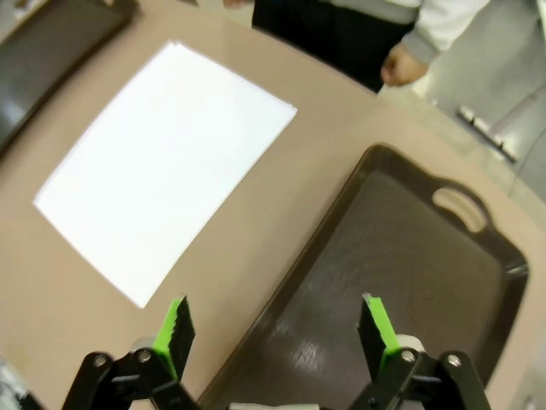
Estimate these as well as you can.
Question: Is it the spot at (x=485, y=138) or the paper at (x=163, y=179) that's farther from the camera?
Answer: The spot at (x=485, y=138) lies farther out.

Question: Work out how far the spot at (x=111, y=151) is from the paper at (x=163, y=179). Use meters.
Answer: The distance is about 0.085m.

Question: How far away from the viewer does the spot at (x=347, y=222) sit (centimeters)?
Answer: Approximately 33.2cm.

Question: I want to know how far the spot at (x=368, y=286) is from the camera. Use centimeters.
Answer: Roughly 31.4cm.

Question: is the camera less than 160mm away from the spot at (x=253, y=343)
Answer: no

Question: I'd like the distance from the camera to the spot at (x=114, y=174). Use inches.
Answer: Close to 13.1in.

